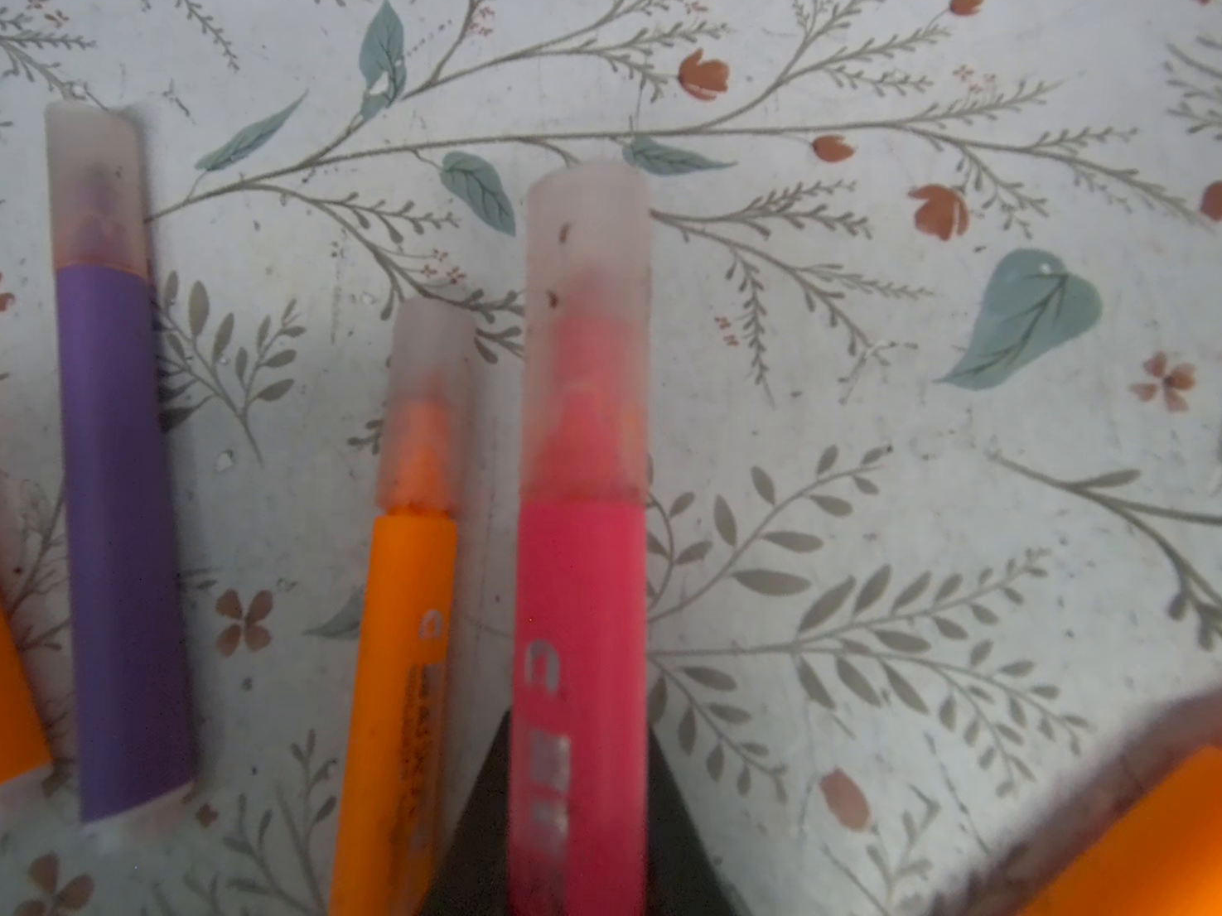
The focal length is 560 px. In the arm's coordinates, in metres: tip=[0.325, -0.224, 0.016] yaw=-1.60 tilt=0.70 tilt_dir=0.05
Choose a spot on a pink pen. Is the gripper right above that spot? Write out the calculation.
Pink pen: pixel (578, 735)
Spot straight below the gripper: (566, 742)
Error right in the picture ≈ 0.004 m
Error up in the picture ≈ 0.012 m
Picture right, in the arm's axes = (cos(yaw), sin(yaw)) = (cos(-1.60), sin(-1.60)) = (-0.029, -1.000)
Picture up, in the arm's axes = (-sin(yaw), cos(yaw)) = (1.000, -0.029)
Move = error right × picture right + error up × picture up = 0.004 × (-0.029, -1.000) + 0.012 × (1.000, -0.029) = (0.012, -0.004) m
Target = tip + move = (0.325, -0.224) + (0.012, -0.004) = (0.337, -0.228) m
Distance to move = √(0.012² + (-0.004)²) = 0.013 m
Lined up (within 0.02 m)? 0.013 < 0.02, so yes
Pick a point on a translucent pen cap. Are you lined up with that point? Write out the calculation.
Translucent pen cap: pixel (423, 424)
Spot straight below the gripper: (566, 742)
Error right in the picture ≈ -0.027 m
Error up in the picture ≈ 0.051 m
Picture right, in the arm's axes = (cos(yaw), sin(yaw)) = (cos(-1.60), sin(-1.60)) = (-0.029, -1.000)
Picture up, in the arm's axes = (-sin(yaw), cos(yaw)) = (1.000, -0.029)
Move = error right × picture right + error up × picture up = -0.027 × (-0.029, -1.000) + 0.051 × (1.000, -0.029) = (0.052, 0.026) m
Target = tip + move = (0.325, -0.224) + (0.052, 0.026) = (0.377, -0.198) m
Distance to move = √(0.052² + 0.026²) = 0.058 m
Lined up (within 0.02 m)? 0.058 ≥ 0.02, so no
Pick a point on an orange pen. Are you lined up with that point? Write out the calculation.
Orange pen: pixel (384, 862)
Spot straight below the gripper: (566, 742)
Error right in the picture ≈ -0.029 m
Error up in the picture ≈ -0.015 m
Picture right, in the arm's axes = (cos(yaw), sin(yaw)) = (cos(-1.60), sin(-1.60)) = (-0.029, -1.000)
Picture up, in the arm's axes = (-sin(yaw), cos(yaw)) = (1.000, -0.029)
Move = error right × picture right + error up × picture up = -0.029 × (-0.029, -1.000) + (-0.015) × (1.000, -0.029) = (-0.014, 0.029) m
Target = tip + move = (0.325, -0.224) + (-0.014, 0.029) = (0.311, -0.195) m
Distance to move = √((-0.014)² + 0.029²) = 0.032 m
Lined up (within 0.02 m)? 0.032 ≥ 0.02, so no
